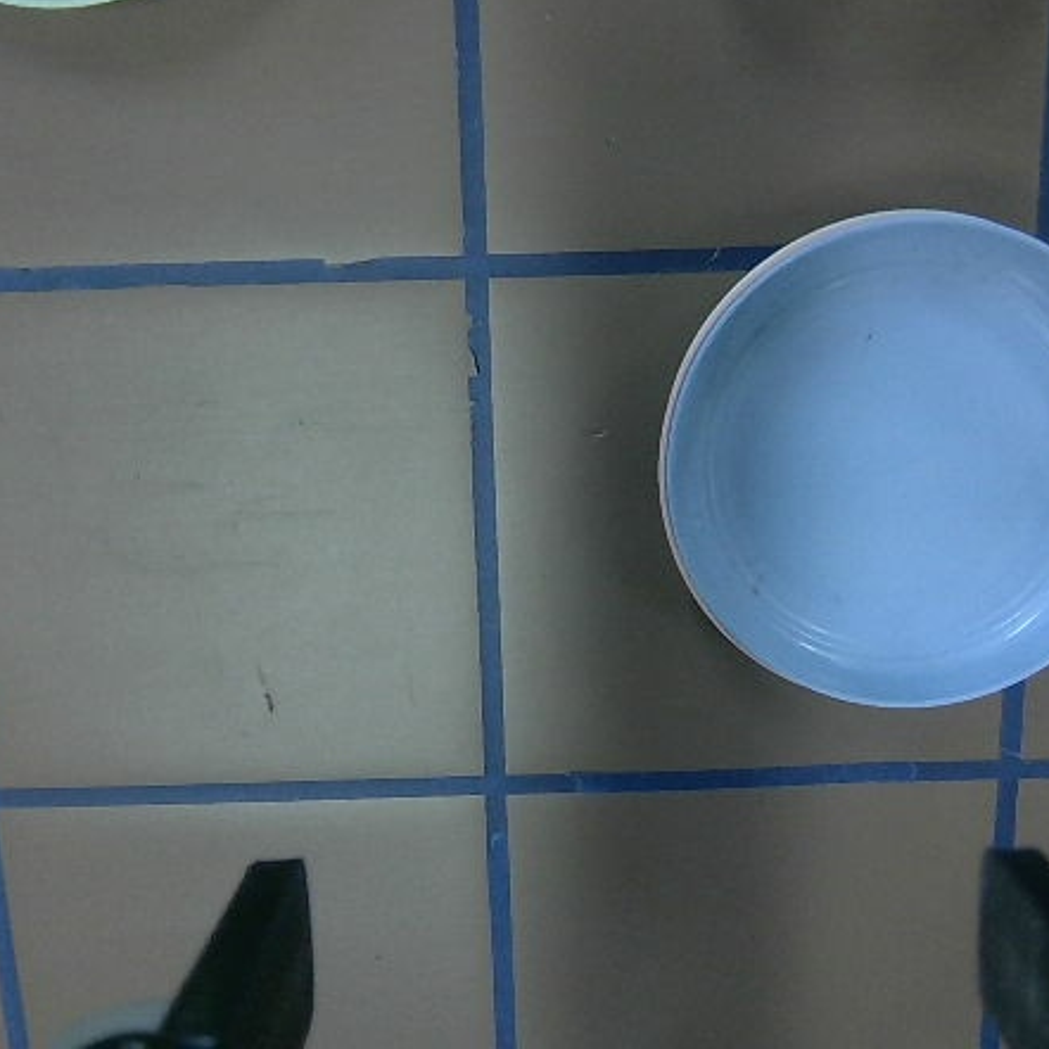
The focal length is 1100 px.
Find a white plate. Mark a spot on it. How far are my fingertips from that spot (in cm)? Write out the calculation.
Where the fingertips would meet: pixel (637, 878), depth ≈ 16.0 cm
White plate: pixel (917, 437), depth ≈ 48.0 cm
Ahead = object depth - fingertip depth = 48.0 - 16.0 = 32.0 cm
Right of the fingertips ≈ 14.7 cm
Down from the fingertips ≈ -7.8 cm
Distance = √(ahead² + right² + down²) = √(32.0² + 14.7² + (-7.8)²) = 36.1 cm
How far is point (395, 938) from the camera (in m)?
0.539
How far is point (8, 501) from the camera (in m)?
0.489
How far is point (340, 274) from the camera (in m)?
0.471
